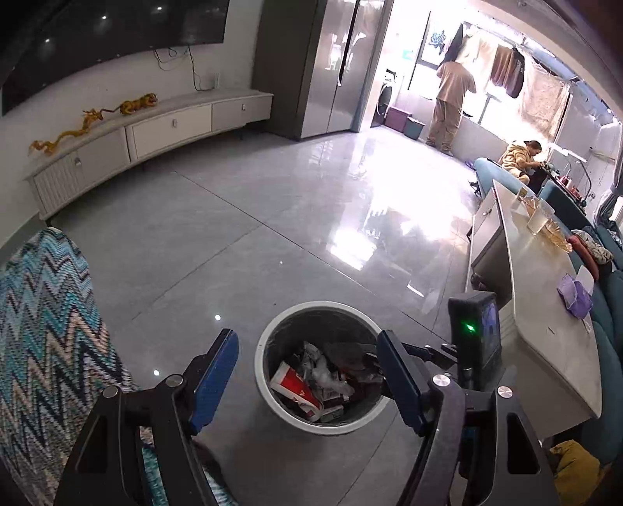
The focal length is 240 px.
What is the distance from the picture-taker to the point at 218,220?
95.5 centimetres

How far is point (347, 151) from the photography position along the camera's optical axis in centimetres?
175.5

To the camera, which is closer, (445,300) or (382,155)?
(445,300)

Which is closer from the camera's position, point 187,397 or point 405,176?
point 187,397

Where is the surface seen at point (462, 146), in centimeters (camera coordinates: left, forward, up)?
(-227.4, 263.0, 183.0)

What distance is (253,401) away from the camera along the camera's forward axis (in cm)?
53.9

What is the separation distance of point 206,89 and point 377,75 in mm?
1705

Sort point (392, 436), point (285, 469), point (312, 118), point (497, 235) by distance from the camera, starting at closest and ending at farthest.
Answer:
point (285, 469)
point (392, 436)
point (497, 235)
point (312, 118)

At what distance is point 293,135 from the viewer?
169.1cm

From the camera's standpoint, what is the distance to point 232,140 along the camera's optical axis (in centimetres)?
157.8

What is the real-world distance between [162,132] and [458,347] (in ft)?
5.175

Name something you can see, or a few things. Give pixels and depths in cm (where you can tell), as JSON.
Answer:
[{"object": "red-and-white paper cup", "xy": [295, 385], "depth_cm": 42.3}, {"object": "long pale table", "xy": [545, 296]}, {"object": "green light", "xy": [470, 328], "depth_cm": 15.6}, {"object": "zigzag cloth", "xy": [43, 331]}]

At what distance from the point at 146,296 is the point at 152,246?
0.243 metres

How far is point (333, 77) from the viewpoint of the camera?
4.788ft

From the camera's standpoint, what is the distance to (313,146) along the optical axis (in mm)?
1707

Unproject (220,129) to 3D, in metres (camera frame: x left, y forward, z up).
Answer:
(0.606, 1.378, 0.988)

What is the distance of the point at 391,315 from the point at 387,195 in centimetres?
87.3

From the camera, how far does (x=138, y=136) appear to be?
92.0 centimetres
